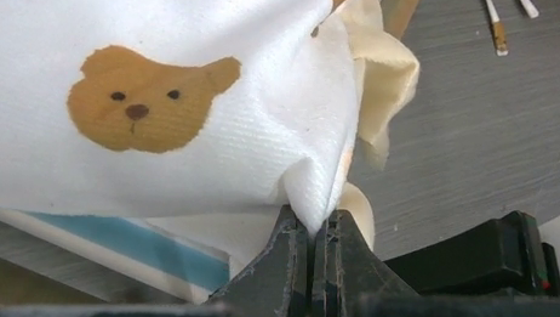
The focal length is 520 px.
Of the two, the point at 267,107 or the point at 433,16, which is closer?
the point at 267,107

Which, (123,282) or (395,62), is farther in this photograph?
(123,282)

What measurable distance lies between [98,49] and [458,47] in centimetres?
42.6

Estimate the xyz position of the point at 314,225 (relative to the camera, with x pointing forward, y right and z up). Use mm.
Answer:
(122, 8, -15)

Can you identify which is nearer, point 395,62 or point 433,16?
point 395,62

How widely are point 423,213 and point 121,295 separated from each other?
264mm

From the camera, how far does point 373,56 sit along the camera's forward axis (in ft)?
0.681

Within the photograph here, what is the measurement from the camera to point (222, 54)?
135mm

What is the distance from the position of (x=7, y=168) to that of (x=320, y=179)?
83mm

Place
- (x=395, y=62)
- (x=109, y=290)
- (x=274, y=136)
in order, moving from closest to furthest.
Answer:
(x=274, y=136) → (x=395, y=62) → (x=109, y=290)

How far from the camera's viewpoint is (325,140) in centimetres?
13.0

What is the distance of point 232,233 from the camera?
155mm

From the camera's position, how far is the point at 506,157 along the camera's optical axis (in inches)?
19.99

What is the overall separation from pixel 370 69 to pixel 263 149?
10.1 centimetres

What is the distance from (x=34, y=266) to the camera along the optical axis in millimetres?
370

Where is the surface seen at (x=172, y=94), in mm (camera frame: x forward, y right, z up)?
(133, -26, 16)

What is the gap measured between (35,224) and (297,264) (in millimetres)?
233

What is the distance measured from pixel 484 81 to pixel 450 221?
0.469 feet

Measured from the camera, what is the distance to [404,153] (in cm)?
46.9

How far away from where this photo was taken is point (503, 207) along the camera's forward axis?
1.656ft

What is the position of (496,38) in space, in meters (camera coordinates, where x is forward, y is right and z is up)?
(0.509, 0.219, 0.121)

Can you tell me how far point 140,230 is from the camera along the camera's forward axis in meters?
0.299

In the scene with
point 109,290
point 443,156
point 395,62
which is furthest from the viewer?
point 443,156
